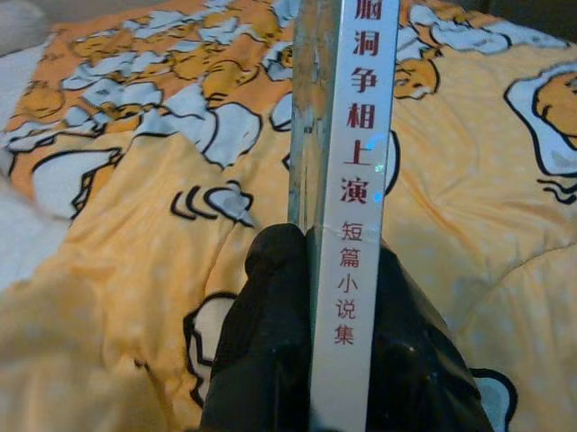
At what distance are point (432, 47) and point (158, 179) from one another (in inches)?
19.51

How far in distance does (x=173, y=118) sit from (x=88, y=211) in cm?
21.3

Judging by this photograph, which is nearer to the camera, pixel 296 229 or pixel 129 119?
pixel 296 229

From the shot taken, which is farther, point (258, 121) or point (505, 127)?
point (258, 121)

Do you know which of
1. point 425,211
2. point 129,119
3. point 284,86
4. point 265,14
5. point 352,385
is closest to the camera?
point 352,385

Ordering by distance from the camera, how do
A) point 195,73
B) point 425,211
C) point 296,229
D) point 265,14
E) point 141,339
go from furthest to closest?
point 265,14 > point 195,73 > point 425,211 > point 141,339 > point 296,229

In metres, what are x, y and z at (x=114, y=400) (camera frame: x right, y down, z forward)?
(-0.110, 0.115, 0.224)

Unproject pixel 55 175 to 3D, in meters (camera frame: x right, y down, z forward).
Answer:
(-0.293, -0.051, 0.449)

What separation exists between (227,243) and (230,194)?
61 millimetres

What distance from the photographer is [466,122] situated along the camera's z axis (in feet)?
1.44

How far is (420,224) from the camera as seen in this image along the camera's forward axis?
344 mm

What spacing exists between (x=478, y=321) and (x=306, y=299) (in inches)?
10.75

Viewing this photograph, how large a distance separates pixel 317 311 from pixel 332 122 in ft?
0.11

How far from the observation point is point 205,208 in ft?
1.06

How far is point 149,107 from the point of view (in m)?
0.59

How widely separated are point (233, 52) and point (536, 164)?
56.7cm

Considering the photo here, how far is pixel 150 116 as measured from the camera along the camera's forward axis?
1.544ft

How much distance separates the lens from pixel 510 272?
0.31 m

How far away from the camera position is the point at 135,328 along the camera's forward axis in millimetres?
275

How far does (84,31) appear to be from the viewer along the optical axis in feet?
3.30

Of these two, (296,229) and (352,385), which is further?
(296,229)

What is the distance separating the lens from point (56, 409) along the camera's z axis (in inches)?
7.90

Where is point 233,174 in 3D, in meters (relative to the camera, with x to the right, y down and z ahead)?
(-0.067, -0.048, 0.423)
